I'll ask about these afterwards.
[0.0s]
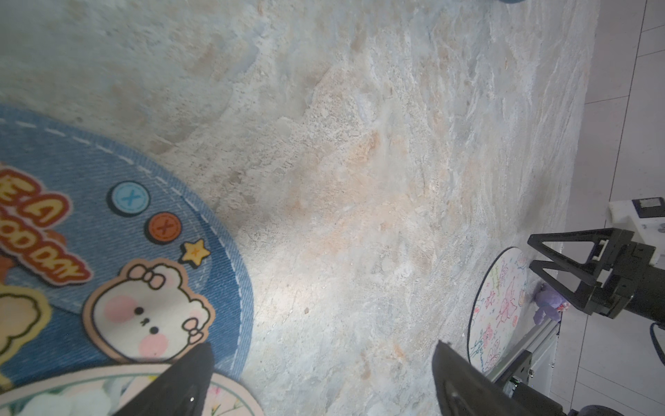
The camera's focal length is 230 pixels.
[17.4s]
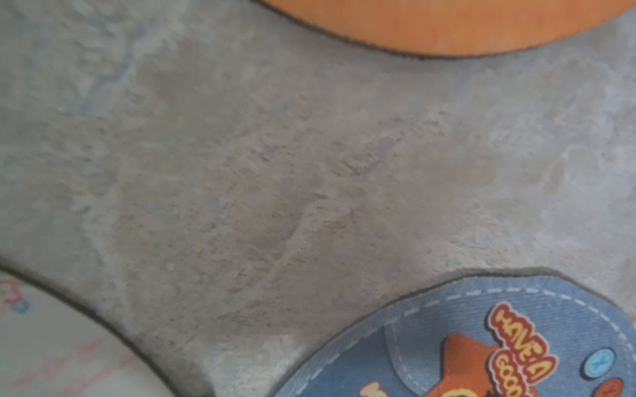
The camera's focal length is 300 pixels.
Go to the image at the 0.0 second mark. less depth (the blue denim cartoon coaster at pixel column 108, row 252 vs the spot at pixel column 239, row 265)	the blue denim cartoon coaster at pixel column 108, row 252
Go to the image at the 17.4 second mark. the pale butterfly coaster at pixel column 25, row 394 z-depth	86 millimetres
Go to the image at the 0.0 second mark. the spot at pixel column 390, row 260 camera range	199 millimetres
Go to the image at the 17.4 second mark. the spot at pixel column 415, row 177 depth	81 millimetres
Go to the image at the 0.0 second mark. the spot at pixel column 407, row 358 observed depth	232 millimetres
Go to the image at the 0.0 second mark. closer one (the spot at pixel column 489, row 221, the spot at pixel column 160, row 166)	the spot at pixel column 160, row 166
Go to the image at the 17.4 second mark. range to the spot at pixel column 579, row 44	76 millimetres
